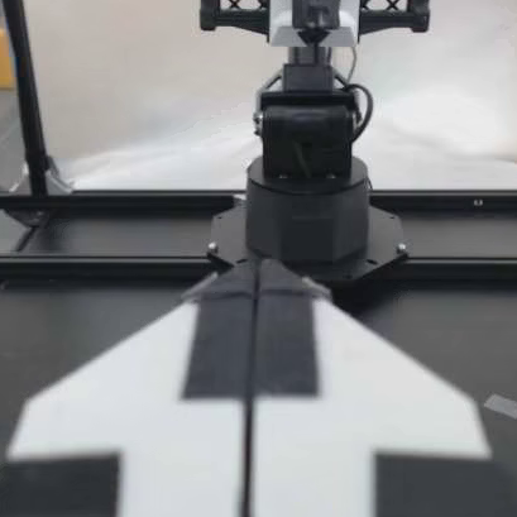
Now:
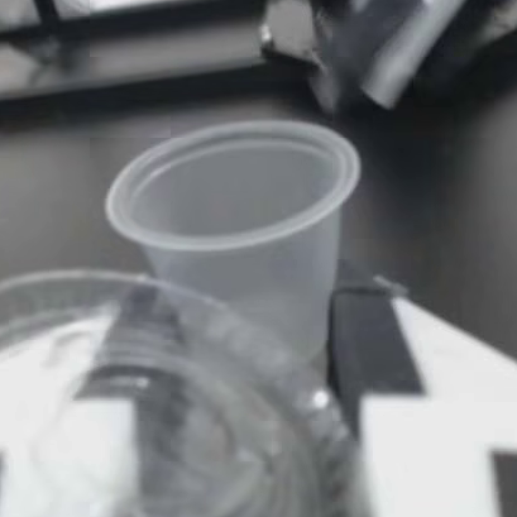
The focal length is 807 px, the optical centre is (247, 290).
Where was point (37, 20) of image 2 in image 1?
[29, 193]
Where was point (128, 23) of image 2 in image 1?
[101, 205]
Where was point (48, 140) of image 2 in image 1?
[44, 302]
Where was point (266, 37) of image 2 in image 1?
[211, 245]
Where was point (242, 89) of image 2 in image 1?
[190, 279]
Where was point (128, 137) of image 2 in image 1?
[106, 307]
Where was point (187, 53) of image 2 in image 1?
[149, 240]
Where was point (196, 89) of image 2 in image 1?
[157, 274]
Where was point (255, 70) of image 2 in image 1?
[202, 267]
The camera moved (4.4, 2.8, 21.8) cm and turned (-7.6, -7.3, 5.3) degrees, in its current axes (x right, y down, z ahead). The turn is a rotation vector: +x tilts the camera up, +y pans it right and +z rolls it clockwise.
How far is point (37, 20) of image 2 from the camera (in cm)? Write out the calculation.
Match in image 1: (29, 193)
Lens distortion: small
Corrected for the turn = (29, 193) rotated by (7.6, 7.3, -5.3) degrees = (120, 102)
Disparity in x = 120 - 37 = 83 px
Pixels from centre = 120 - 247 = -127 px
Depth = (focal length × move right - pixels from centre × move ahead) / disparity = (807 × 4.4 - (-127) × 21.8) / 83 = (3550.8 - (-2768.6)) / 83 = 6319.4 / 83 = 76.1 cm
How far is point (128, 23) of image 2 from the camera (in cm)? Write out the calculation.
Match in image 1: (101, 205)
Lens distortion: small
Corrected for the turn = (101, 205) rotated by (7.6, 7.3, -5.3) degrees = (191, 106)
Disparity in y = 106 - 23 = 83 px
Pixels from centre = 106 - 290 = -184 px
Depth = (focal length × move down - pixels from centre × move ahead) / disparity = (807 × 2.8 - (-184) × 21.8) / 83 = (2259.6 - (-4011.2)) / 83 = 6270.8 / 83 = 75.6 cm
